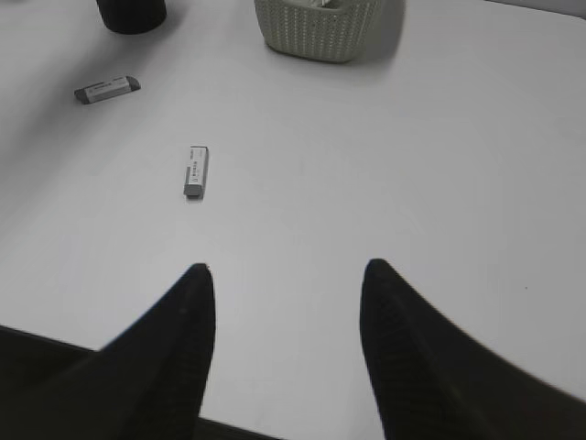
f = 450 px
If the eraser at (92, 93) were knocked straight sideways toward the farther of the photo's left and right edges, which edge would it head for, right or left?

right

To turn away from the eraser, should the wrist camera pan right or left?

right

